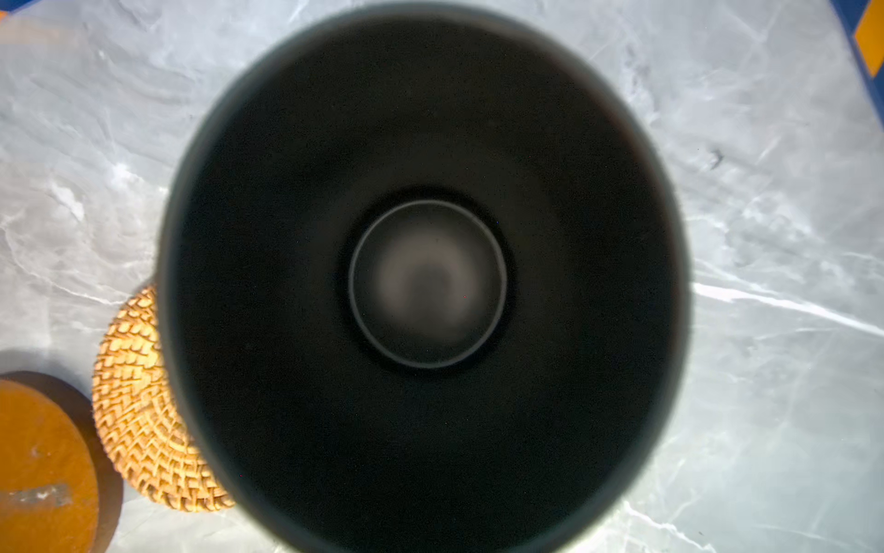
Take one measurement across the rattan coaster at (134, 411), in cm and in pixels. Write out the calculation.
Real span: about 9.3 cm
Opposite edges: (112, 321), (182, 511)
Span in the image = sqrt((182 - 112)^2 + (511 - 321)^2) = 202 px
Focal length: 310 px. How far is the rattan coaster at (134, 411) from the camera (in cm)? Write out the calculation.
Distance from the camera = focal length * real span / span in the image = 310 * 9.3 / 202 = 14.3 cm
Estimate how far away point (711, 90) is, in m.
0.147
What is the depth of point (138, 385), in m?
0.150
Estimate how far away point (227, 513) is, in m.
0.154
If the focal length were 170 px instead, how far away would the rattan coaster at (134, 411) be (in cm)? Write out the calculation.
Distance from the camera = focal length * real span / span in the image = 170 * 9.3 / 202 = 7.8 cm
